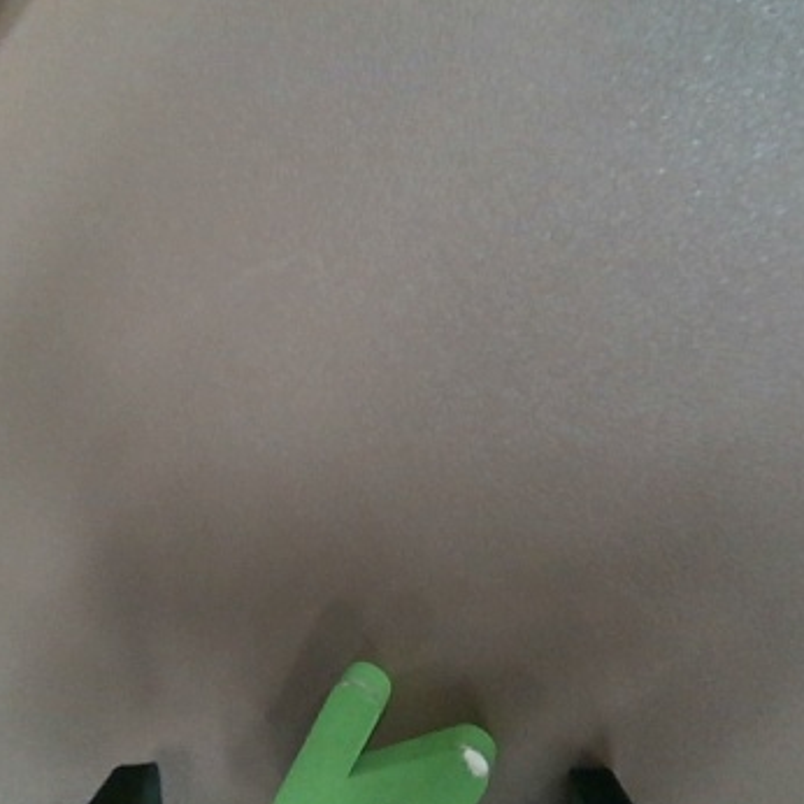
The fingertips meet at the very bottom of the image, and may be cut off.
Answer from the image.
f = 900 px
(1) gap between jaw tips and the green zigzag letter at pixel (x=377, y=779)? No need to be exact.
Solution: 2 centimetres.
